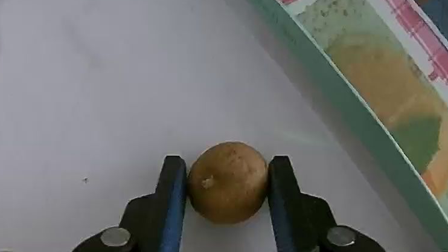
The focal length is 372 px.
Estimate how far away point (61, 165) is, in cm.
13.0
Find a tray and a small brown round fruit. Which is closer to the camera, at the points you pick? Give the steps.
Tray: at (43, 51), depth ≈ 14.3 cm
Small brown round fruit: at (227, 182), depth ≈ 10.6 cm
Compare the depths: 10.6 < 14.3
Answer: small brown round fruit
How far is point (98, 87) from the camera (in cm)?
13.8
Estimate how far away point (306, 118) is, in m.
0.133
